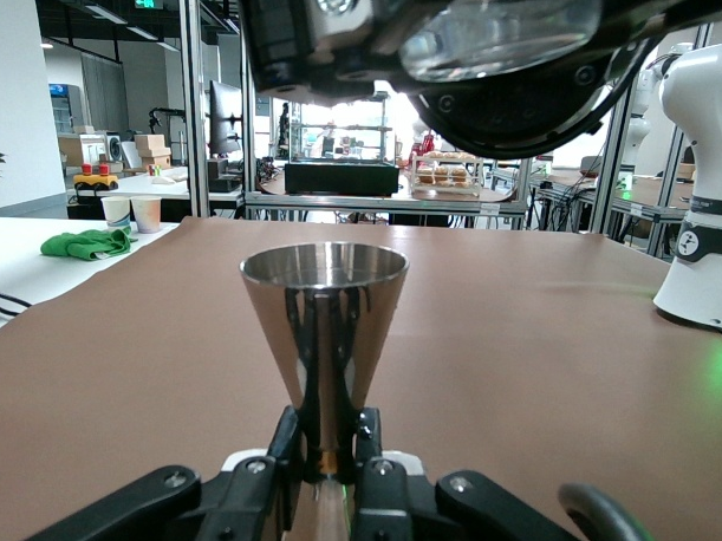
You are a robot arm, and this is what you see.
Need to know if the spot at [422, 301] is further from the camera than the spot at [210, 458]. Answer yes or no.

Yes.

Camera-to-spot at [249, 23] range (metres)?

0.157 metres.

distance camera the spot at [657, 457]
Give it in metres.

0.391 metres.

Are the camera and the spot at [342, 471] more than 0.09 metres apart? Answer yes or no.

Yes.

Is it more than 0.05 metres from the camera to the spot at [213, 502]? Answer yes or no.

Yes.

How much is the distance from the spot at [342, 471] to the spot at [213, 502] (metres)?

0.042 metres.

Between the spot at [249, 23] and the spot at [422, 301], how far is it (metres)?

0.610 metres.

